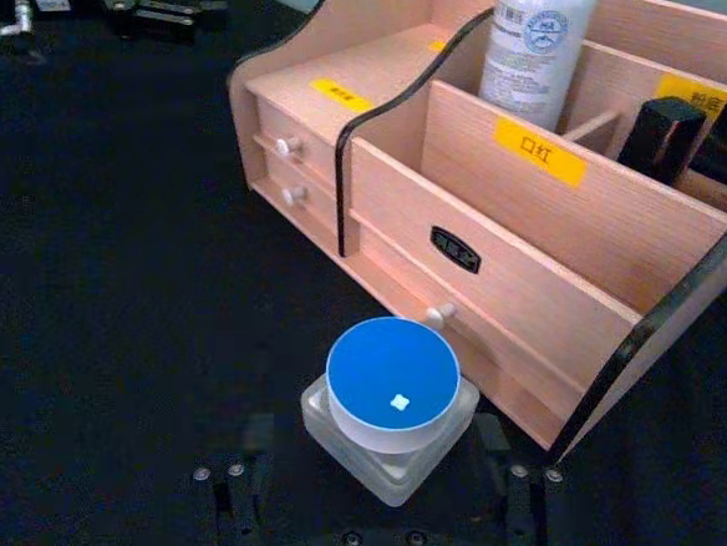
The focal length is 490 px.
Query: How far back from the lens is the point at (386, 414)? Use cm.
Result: ~18.3 cm
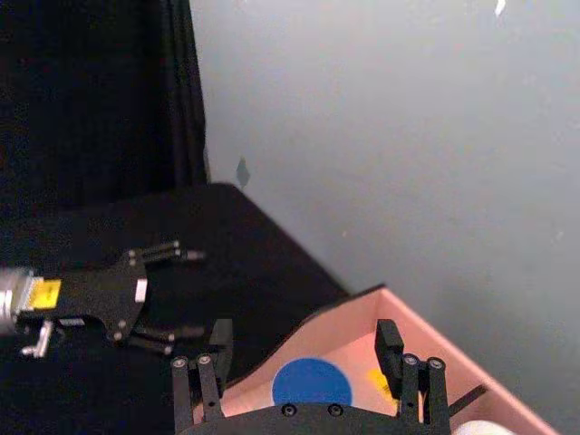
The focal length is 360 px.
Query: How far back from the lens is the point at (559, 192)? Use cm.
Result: ~26.0 cm
